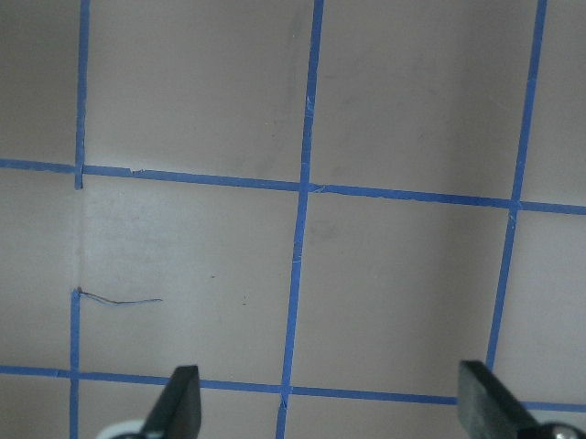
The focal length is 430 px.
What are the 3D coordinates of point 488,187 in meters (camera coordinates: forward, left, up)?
(0.475, -0.216, 0.035)

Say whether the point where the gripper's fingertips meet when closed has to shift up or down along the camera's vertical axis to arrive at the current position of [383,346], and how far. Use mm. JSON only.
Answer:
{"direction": "down", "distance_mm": 90}

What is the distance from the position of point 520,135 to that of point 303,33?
0.262 m

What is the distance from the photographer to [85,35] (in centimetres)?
44.6

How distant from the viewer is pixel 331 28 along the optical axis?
17.72 inches

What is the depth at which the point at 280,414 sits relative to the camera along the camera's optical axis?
0.506 meters

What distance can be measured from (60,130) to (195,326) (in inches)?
10.27

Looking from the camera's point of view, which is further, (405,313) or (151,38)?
(405,313)

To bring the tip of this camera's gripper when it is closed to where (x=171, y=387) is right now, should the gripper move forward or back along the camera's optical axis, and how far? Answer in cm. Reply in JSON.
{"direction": "back", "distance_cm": 3.3}

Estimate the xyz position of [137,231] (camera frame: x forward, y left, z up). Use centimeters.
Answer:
(47.5, 17.5, -1.4)

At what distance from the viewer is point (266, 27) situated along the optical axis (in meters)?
0.449

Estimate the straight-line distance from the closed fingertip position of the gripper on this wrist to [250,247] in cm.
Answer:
32.6

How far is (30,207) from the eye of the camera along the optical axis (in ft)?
1.539

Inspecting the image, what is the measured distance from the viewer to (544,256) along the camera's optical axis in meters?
0.486

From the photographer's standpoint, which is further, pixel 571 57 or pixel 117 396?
pixel 117 396

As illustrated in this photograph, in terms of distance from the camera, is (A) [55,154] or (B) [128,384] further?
(B) [128,384]

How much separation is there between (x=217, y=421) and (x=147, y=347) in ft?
0.396

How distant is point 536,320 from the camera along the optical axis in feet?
1.627

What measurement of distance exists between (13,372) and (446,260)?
0.517m

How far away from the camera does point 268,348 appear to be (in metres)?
0.495

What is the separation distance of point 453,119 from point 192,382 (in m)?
0.420

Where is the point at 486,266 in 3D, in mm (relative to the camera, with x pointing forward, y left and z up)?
(487, -219, -54)

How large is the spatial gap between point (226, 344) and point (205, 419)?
0.097 meters

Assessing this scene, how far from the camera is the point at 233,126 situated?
0.461 meters

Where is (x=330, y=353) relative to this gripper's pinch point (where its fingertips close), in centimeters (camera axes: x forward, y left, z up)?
(33.7, -3.0, -9.9)
